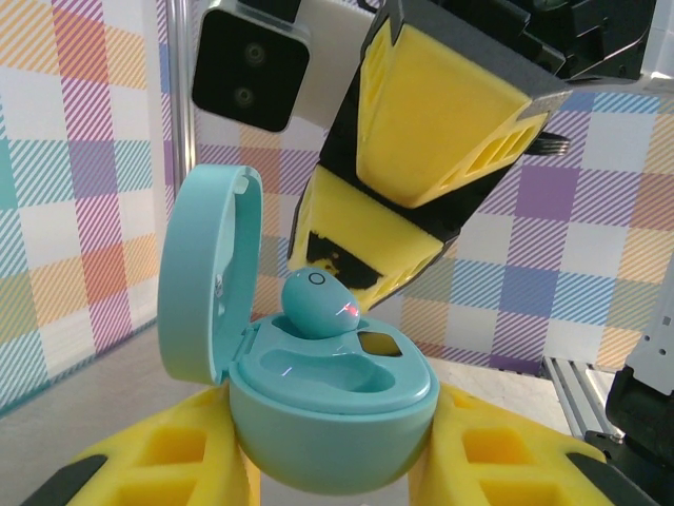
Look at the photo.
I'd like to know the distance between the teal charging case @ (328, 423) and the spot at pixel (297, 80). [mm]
Just about 138 millimeters.
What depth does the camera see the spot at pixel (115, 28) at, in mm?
660 millimeters from the camera.
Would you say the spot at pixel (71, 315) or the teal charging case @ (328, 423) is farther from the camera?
The spot at pixel (71, 315) is deeper.
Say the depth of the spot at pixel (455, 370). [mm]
689 millimeters, roughly.
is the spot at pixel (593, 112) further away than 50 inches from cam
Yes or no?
no
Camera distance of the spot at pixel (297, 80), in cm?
It's 16.1 centimeters away.
